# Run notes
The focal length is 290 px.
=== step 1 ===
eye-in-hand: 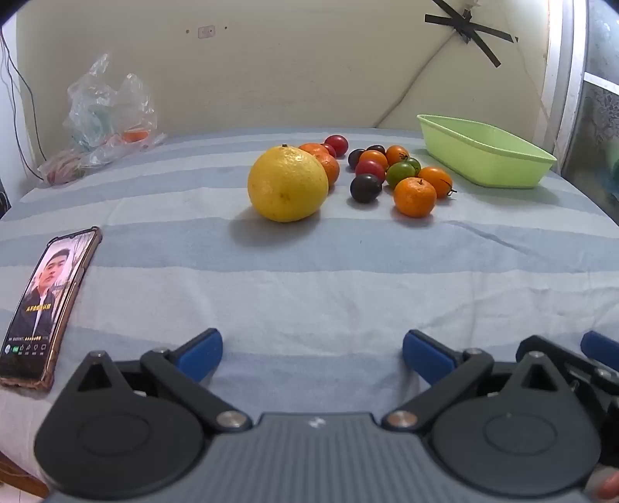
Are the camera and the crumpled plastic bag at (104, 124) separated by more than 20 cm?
yep
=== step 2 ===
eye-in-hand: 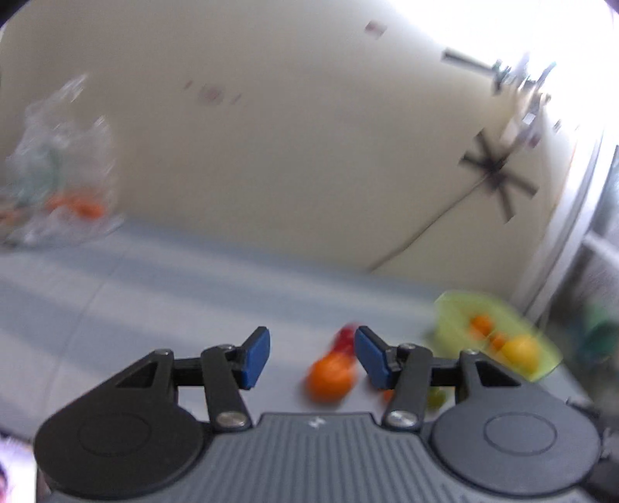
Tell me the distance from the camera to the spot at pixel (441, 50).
33.6 cm
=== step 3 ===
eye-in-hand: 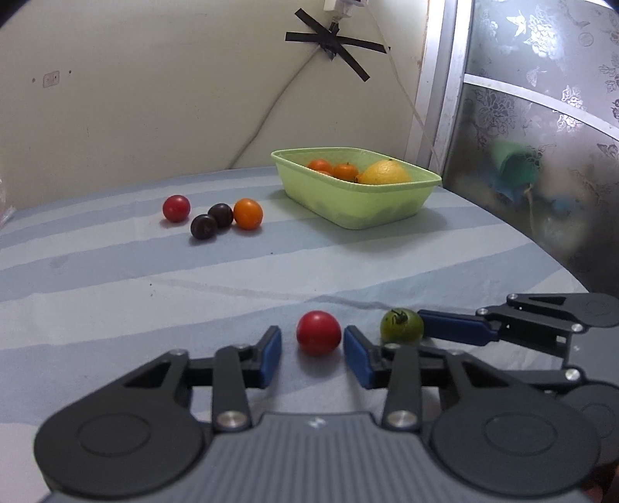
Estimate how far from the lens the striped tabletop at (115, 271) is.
20.3 cm
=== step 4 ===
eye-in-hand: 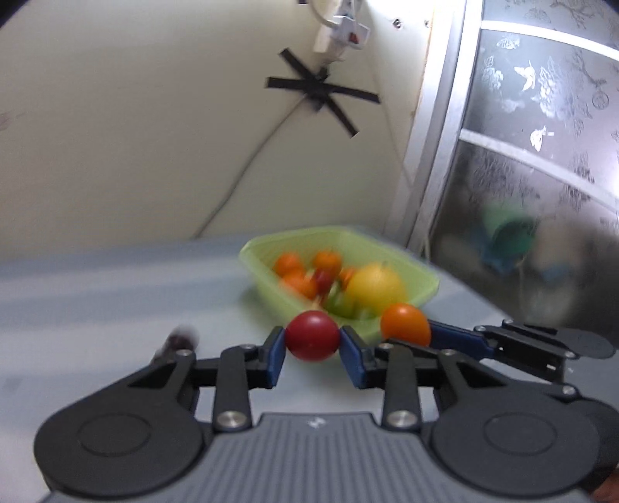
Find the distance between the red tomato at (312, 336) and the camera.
13.8 cm
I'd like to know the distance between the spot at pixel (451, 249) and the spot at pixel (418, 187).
15.5 cm
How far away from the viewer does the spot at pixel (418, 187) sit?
59.4 cm
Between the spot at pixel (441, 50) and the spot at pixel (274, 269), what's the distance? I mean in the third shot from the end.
44.4 cm
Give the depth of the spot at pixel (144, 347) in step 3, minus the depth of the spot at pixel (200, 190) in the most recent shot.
-25.4 cm
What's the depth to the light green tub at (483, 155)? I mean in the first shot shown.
26.3 cm
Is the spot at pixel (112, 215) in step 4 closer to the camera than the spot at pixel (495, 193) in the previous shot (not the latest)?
yep
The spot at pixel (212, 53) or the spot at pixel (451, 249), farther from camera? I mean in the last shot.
the spot at pixel (451, 249)
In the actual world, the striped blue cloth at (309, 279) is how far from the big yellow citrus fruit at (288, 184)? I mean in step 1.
7.1 cm
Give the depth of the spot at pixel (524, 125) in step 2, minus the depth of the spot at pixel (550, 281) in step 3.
8.1 cm
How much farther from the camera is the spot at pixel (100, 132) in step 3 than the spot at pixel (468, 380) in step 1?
26.4 cm
